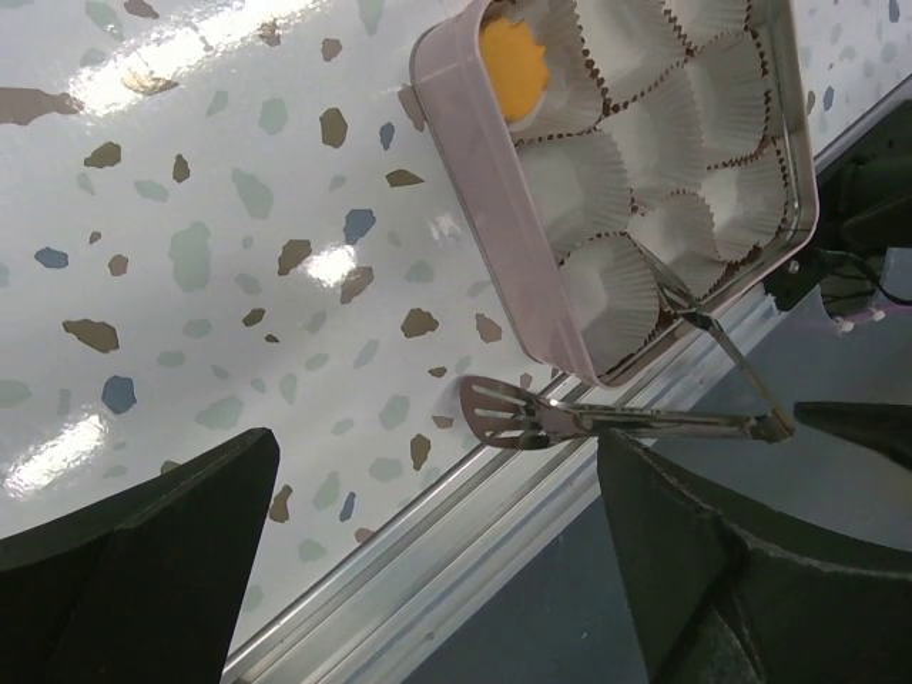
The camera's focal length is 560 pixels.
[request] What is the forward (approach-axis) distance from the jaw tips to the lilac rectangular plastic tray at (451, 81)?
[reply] 149mm
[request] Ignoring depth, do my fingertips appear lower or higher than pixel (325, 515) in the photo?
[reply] higher
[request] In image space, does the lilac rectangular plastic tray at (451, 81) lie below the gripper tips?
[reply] no
